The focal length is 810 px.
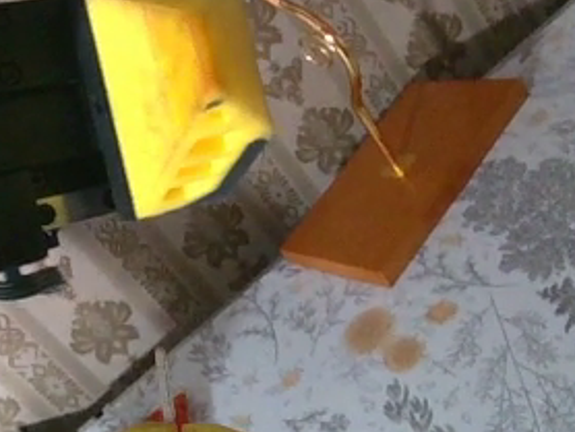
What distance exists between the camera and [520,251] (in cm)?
57.6

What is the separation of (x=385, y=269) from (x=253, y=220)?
207mm

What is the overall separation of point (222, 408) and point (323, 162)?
28.0cm

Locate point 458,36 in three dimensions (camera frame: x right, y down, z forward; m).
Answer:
(0.166, -0.179, 0.819)

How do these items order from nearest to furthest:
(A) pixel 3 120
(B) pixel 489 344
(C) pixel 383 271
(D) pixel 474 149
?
(A) pixel 3 120 → (B) pixel 489 344 → (C) pixel 383 271 → (D) pixel 474 149

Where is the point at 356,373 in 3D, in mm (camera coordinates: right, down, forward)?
(45, 107, 576)

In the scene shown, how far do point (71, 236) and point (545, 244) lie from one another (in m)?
0.398

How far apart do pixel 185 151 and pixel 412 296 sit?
451mm

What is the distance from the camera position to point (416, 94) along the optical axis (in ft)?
2.489

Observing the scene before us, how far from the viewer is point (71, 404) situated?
778 millimetres

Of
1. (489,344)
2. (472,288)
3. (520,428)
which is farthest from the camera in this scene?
(472,288)

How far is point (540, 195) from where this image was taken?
603 millimetres

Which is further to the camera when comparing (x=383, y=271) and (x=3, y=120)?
(x=383, y=271)

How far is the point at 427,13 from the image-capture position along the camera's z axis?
79.7 centimetres

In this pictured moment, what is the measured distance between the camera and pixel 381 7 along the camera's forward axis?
77.5 cm

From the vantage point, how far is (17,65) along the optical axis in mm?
201

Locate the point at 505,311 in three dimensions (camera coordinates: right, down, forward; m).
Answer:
(0.137, 0.060, 0.546)

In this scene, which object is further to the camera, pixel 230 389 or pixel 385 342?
pixel 230 389

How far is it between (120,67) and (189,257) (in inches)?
23.69

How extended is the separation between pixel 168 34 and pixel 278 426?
46.0cm

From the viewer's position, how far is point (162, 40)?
0.526 ft

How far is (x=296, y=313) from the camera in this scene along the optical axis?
65.8 centimetres

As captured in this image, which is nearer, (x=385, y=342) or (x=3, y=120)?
(x=3, y=120)
